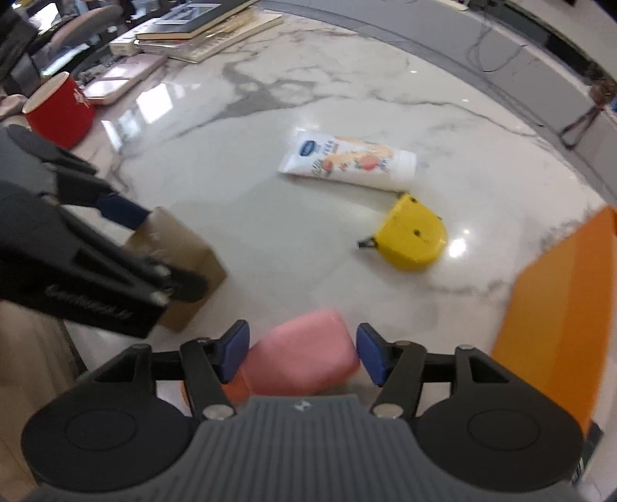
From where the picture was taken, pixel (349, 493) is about 3.3 cm away.
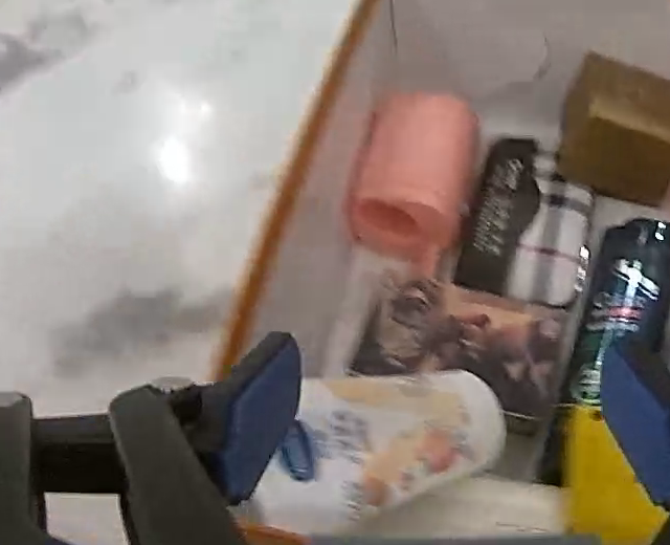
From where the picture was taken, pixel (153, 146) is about 49.5 cm away.
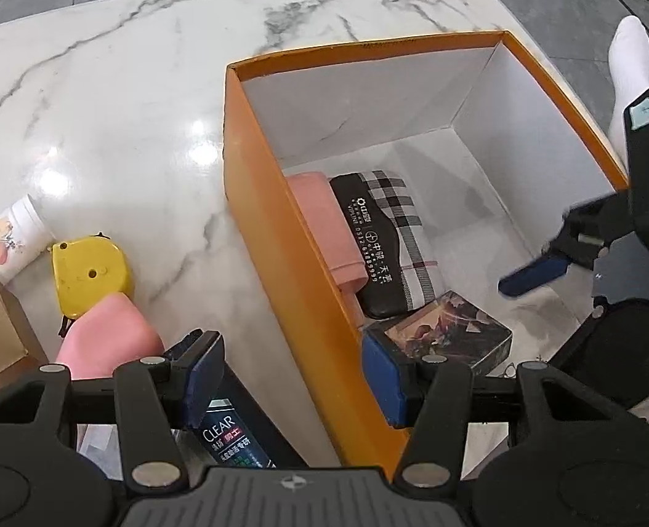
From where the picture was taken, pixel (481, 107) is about 34.6 cm away.
